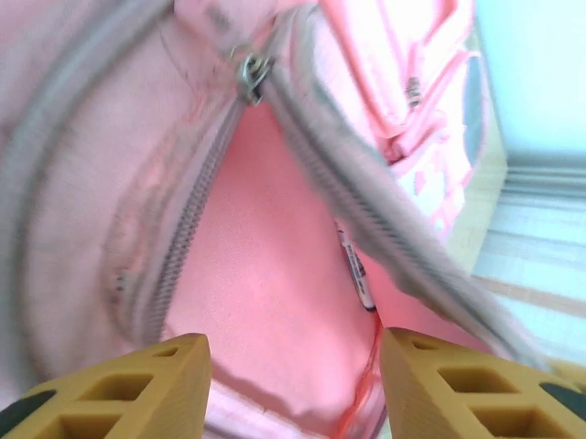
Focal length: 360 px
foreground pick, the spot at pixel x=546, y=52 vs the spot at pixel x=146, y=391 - The spot at pixel x=146, y=391
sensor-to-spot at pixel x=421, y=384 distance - 2.6 inches
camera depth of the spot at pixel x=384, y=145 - 8.7 inches
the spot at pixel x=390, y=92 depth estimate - 7.9 inches
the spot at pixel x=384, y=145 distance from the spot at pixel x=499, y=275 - 23.3 inches
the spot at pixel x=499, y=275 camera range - 26.6 inches
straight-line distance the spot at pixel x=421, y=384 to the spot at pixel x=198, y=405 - 2.1 inches
